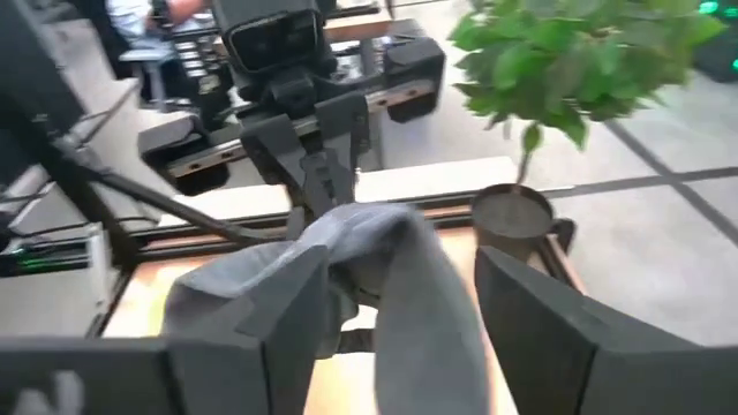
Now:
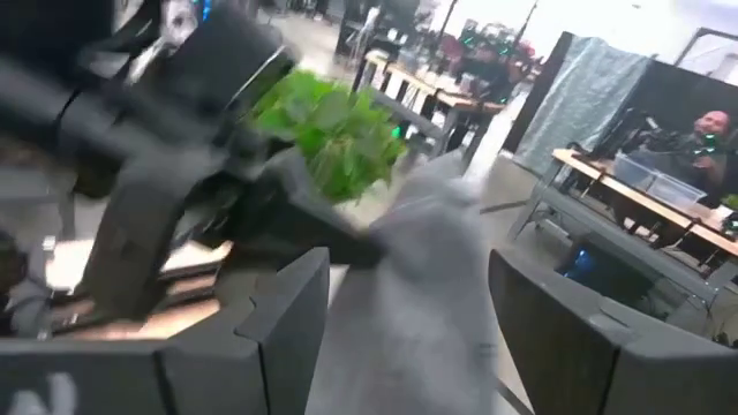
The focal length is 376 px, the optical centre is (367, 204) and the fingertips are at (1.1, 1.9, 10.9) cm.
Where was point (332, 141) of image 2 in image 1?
[591, 33]
